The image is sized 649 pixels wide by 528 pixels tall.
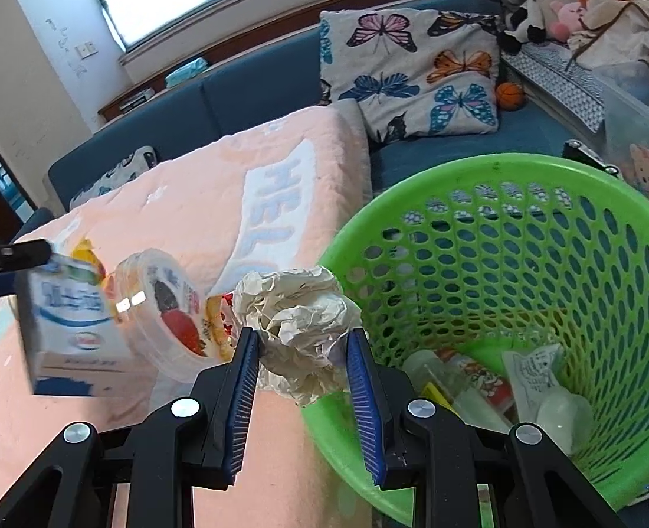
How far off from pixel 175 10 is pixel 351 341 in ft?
7.497

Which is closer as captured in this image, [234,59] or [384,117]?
[384,117]

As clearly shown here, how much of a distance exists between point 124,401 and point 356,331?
224 millimetres

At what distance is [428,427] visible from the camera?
7.0 cm

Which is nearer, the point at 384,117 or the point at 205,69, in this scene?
the point at 384,117

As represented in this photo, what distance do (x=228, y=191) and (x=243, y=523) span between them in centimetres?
37.0

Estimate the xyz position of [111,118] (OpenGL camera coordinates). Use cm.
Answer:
(-110.6, 75.2, -154.8)

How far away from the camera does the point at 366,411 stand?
83mm

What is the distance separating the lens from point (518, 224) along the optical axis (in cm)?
28.7

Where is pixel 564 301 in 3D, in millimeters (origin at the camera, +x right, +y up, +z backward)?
(234, -39, -297)

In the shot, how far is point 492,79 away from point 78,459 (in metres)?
1.205

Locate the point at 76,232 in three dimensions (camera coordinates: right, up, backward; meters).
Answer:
(-0.459, 0.054, -0.560)

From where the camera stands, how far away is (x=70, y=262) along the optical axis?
0.699 feet

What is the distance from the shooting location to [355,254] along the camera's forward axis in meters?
0.266

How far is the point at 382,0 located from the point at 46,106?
170.5 cm

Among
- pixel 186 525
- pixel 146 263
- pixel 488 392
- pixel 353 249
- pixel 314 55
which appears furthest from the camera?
pixel 314 55

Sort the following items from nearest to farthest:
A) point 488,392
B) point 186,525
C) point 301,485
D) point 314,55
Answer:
point 186,525 < point 301,485 < point 488,392 < point 314,55

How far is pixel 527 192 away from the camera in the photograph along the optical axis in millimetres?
264

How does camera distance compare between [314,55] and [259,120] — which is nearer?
[314,55]

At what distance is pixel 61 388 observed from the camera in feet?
0.530

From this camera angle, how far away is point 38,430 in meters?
0.236

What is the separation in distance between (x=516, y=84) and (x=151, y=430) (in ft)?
3.998

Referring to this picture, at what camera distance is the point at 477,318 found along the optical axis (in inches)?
14.88
